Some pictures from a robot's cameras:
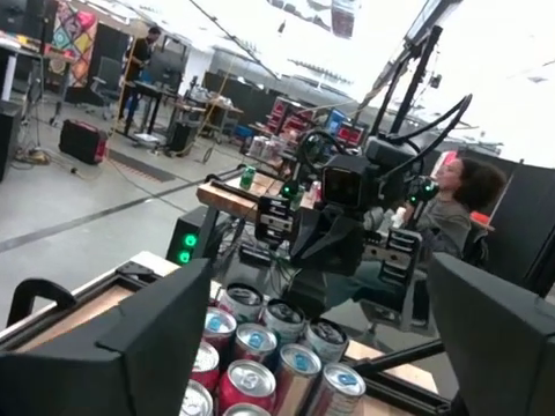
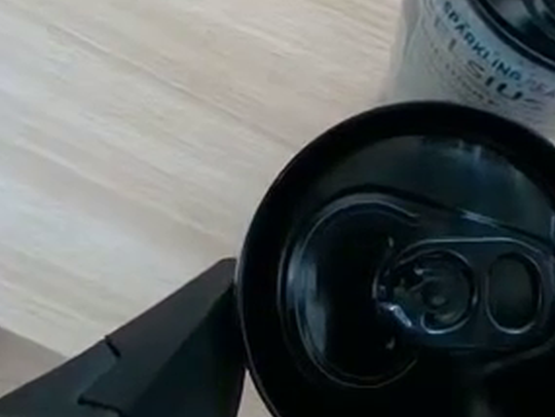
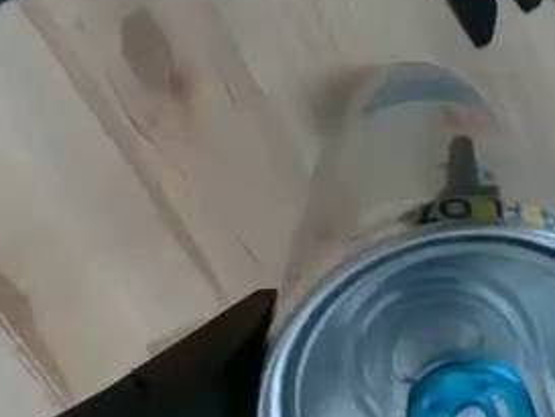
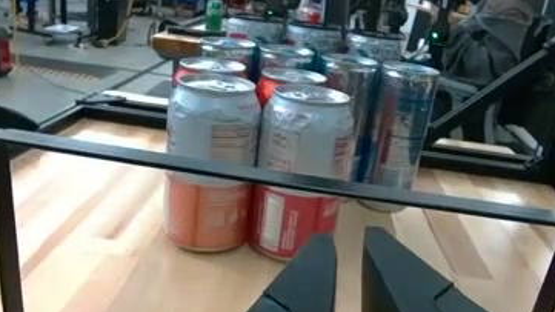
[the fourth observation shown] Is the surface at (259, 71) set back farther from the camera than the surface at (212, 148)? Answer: Yes.
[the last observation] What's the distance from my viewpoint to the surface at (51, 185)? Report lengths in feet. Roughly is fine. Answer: 2 feet.
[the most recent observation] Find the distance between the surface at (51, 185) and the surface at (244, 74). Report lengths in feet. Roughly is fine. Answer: 1 foot.
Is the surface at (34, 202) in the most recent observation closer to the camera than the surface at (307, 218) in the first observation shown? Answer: No.
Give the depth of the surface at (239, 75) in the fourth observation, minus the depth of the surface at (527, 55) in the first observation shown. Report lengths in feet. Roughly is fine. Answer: -12 feet.
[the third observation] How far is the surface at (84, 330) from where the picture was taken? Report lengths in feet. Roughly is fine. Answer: 1 foot.
